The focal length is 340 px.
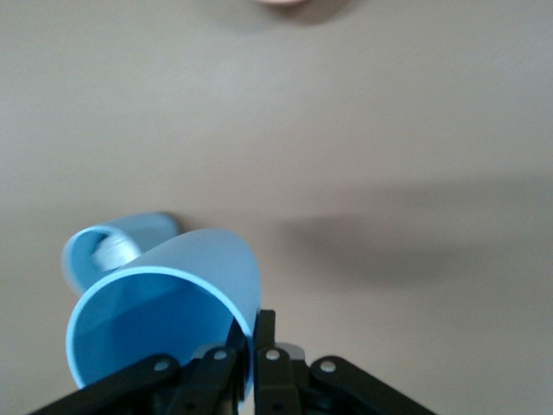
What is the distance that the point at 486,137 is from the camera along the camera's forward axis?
1.091 ft

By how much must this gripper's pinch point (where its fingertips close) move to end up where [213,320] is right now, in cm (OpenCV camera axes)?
(-3.0, 1.0, 4.6)

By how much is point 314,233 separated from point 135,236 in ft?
0.614

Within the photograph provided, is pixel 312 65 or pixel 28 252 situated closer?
pixel 312 65

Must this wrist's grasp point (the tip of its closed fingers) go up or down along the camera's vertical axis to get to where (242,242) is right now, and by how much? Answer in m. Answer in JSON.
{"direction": "up", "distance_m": 0.037}

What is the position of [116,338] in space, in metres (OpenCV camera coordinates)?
(-0.081, 0.064, 0.165)

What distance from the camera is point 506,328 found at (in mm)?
378

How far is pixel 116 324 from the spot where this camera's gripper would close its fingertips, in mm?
72

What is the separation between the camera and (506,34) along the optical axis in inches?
12.17

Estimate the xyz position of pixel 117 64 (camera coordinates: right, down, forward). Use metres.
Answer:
(-0.176, -0.158, 0.362)

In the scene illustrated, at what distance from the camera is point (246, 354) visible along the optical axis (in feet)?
0.439

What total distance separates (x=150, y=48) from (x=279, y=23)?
0.458 ft

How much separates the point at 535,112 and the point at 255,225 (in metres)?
0.305

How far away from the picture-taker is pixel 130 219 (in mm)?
339

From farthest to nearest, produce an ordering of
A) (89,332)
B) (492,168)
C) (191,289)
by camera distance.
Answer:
(492,168)
(191,289)
(89,332)

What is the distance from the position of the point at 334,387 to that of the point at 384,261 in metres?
0.296

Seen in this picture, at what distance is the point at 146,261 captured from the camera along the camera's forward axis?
0.441 feet

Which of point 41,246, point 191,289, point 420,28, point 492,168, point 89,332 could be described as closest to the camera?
point 89,332

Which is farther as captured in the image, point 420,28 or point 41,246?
point 41,246

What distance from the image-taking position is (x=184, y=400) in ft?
0.289

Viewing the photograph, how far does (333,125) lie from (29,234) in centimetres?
40.6

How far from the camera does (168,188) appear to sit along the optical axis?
390mm

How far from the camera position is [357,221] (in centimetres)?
37.0

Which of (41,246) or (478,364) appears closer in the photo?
(478,364)

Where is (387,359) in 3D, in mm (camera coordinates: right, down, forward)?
(133, 184, 407)

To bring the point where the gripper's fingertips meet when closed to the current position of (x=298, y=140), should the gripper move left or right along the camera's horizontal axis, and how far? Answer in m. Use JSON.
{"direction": "right", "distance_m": 0.032}

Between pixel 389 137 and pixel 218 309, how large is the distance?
0.796 feet
